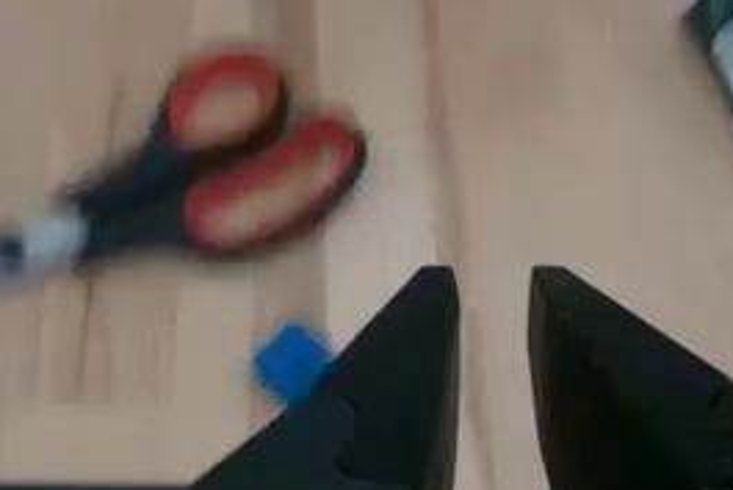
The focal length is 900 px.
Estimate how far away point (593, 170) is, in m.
0.33
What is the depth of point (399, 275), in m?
0.29
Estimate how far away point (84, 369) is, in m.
0.26
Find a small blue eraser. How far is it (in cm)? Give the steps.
Location: (291, 364)
Edges: (266, 388), (317, 338)
Span in the image = √((317 − 266)² + (388 − 338)²) = 71 px
True span ≈ 2.1 cm
Distance = focal length × true span ÷ span in the image = 900 × 2.1 ÷ 71 = 26.6 cm
